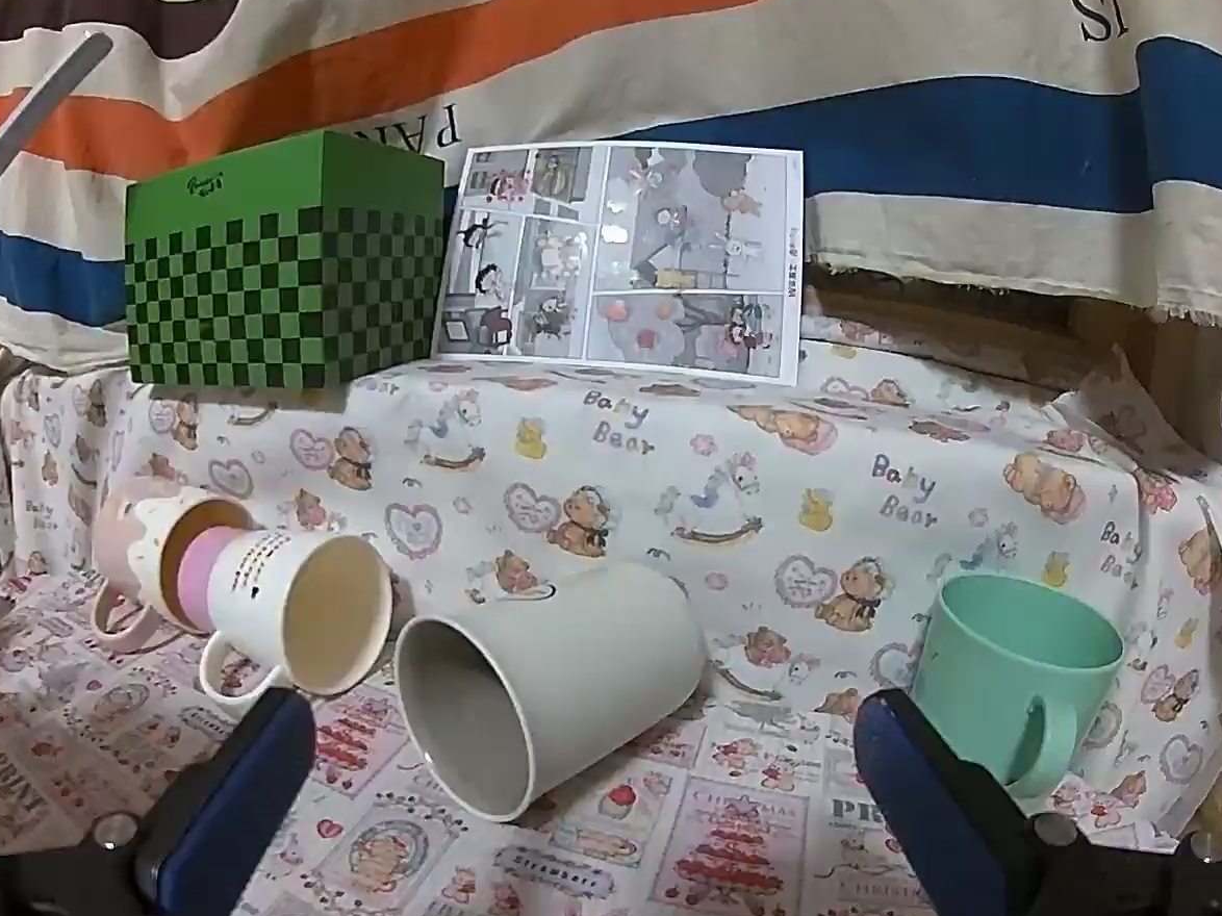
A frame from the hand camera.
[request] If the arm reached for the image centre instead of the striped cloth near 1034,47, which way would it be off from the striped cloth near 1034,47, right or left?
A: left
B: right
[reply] A: left
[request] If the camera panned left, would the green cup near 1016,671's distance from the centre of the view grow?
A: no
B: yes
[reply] B: yes
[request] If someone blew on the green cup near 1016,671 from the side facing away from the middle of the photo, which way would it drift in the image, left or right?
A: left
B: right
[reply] A: left
